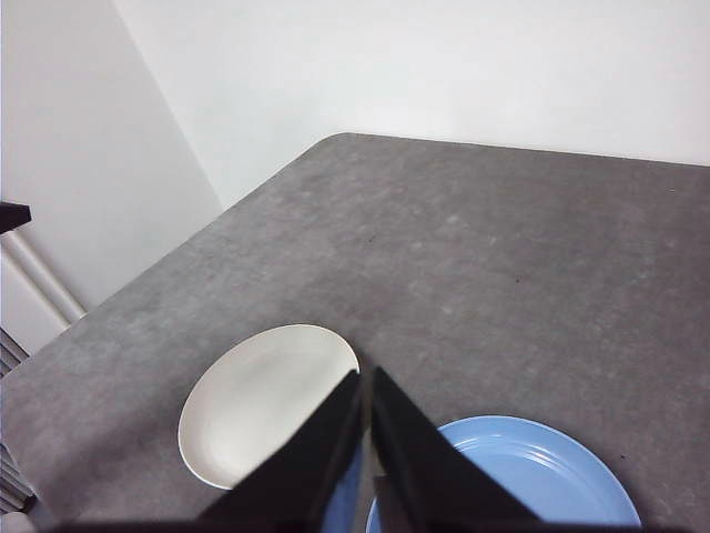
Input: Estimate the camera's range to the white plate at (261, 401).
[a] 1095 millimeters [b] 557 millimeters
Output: b
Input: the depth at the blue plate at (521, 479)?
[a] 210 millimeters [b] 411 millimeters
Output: b
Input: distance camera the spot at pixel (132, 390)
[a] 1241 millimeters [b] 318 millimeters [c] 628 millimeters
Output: c
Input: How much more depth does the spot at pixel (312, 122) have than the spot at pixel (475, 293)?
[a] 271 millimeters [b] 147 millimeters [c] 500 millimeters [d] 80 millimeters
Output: c
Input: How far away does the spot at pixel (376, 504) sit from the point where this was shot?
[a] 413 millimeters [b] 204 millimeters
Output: a
